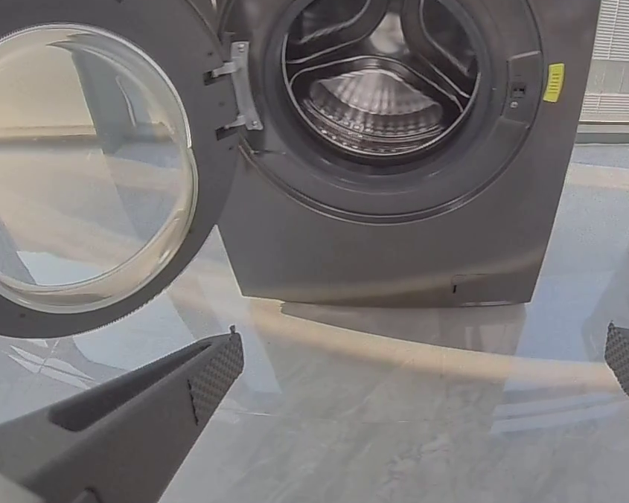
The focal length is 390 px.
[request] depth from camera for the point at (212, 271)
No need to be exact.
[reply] Its depth is about 37 inches.
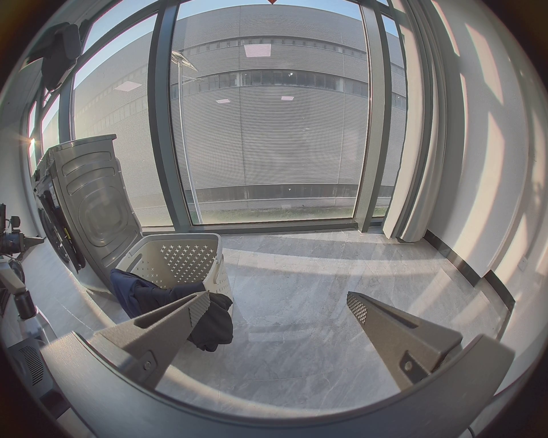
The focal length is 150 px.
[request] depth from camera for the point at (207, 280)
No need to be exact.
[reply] Its depth is about 14 inches.
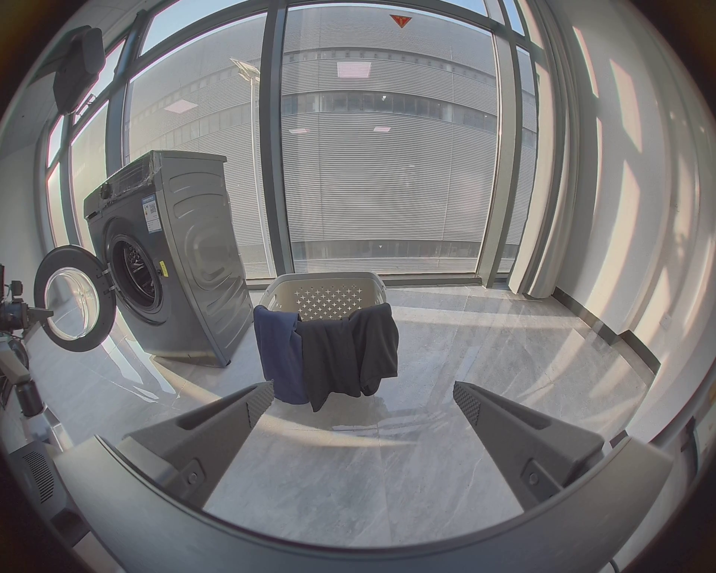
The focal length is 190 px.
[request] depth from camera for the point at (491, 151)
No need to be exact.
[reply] Its depth is about 40 inches.
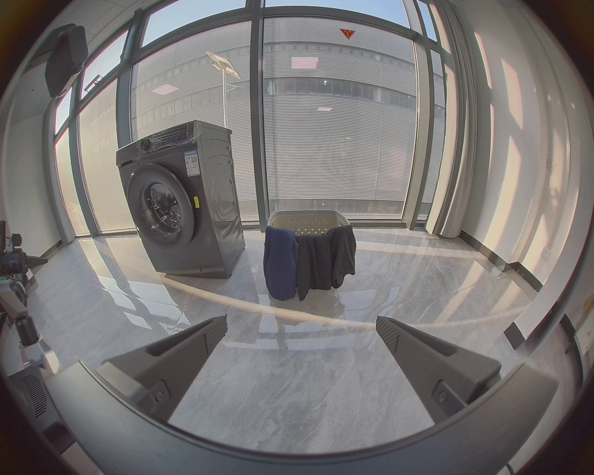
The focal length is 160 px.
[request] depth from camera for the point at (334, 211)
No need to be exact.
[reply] Its depth is about 35 inches.
